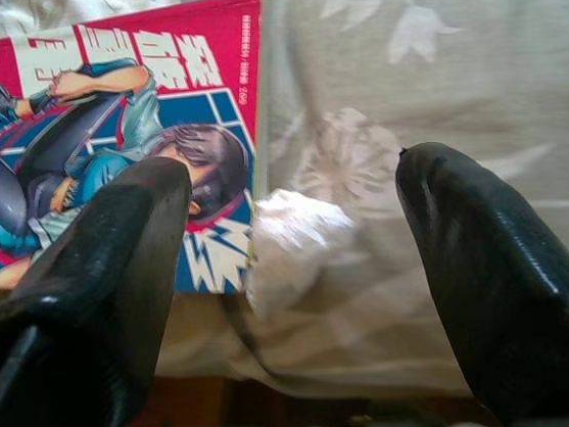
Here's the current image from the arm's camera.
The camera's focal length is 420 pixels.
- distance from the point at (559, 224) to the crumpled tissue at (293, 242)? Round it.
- Approximately 11 cm
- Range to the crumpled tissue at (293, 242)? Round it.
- Approximately 18 cm
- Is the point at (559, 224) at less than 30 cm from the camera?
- Yes
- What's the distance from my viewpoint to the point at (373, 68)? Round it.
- Approximately 20 cm
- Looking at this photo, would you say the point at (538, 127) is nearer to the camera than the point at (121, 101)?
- Yes
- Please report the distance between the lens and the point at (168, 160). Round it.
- Approximately 9 cm
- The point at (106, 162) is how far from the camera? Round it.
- Approximately 21 cm
